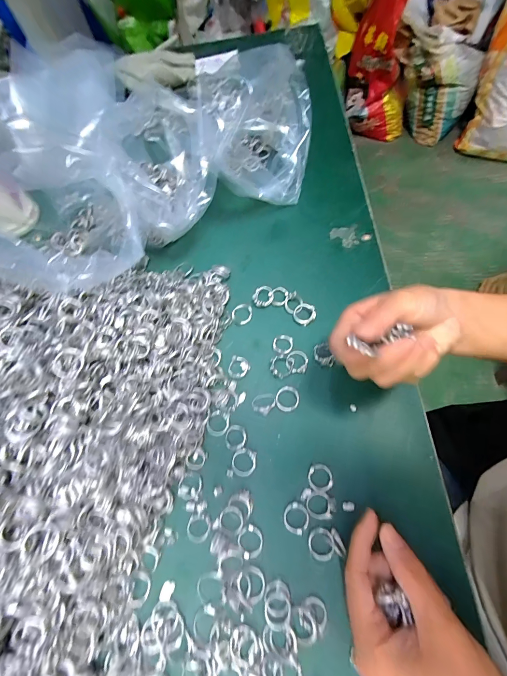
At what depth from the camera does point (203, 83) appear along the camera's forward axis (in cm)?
49.9

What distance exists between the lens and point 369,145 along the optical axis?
1.519m

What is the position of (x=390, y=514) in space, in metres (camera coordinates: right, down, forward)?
(0.110, 0.142, 0.260)

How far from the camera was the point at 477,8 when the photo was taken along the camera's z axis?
1.313 m

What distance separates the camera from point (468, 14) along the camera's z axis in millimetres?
1290

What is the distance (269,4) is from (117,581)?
1.646 m

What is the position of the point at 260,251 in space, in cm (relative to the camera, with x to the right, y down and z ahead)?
(0.8, -10.4, 38.7)

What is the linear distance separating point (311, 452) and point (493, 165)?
170.6 centimetres

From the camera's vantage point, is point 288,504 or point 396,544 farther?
point 288,504

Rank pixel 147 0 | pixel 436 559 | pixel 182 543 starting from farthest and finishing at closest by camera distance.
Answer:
pixel 147 0
pixel 182 543
pixel 436 559

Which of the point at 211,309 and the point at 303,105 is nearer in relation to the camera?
the point at 211,309

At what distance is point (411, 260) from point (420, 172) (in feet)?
1.786

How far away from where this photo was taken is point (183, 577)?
25.8 cm

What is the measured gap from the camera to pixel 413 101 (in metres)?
1.419

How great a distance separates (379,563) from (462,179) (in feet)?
5.395

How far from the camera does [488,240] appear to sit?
128.2cm

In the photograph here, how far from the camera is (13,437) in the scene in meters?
0.233

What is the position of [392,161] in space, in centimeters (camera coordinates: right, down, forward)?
(63.0, -80.1, 145.7)

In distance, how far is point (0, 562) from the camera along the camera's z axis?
20.6 centimetres

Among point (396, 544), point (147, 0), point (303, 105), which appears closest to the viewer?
point (396, 544)

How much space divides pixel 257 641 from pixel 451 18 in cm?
197.1

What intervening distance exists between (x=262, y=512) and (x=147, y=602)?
0.110m

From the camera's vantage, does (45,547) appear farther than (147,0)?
No
